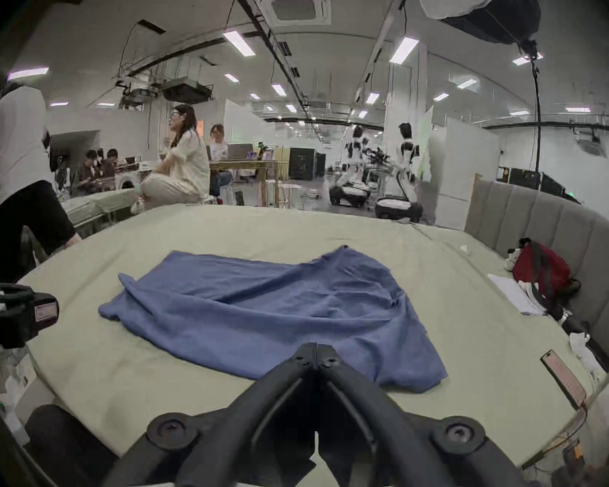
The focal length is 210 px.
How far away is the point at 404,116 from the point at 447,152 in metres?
3.19

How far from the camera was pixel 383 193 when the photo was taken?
147.32 inches

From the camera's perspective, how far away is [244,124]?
21.789ft

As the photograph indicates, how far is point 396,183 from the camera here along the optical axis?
342.2cm

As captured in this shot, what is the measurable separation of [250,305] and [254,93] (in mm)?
8651

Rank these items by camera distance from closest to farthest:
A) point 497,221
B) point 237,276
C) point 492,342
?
point 492,342
point 237,276
point 497,221

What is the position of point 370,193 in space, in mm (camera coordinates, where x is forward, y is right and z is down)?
(3897, 1288, -1012)

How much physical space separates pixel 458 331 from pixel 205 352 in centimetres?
44.3

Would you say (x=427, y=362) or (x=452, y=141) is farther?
(x=452, y=141)

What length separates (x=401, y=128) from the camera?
8.246ft

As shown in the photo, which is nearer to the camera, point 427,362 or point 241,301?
point 427,362

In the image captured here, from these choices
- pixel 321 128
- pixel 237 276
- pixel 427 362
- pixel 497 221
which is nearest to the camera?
pixel 427 362

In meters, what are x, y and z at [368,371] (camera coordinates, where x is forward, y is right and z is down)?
(0.220, 0.079, 0.162)

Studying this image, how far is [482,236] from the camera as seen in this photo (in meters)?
0.83

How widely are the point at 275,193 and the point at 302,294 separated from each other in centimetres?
220.7

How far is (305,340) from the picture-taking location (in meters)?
0.28

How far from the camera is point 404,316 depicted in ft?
1.06

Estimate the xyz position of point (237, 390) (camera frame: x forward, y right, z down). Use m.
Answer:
(0.206, -0.087, 0.179)

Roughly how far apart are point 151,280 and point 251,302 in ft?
0.88

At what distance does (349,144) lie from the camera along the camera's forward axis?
11.228 ft

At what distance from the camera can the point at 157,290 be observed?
36.2cm

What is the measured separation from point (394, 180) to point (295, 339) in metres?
3.76

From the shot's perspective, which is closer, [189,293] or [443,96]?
[189,293]
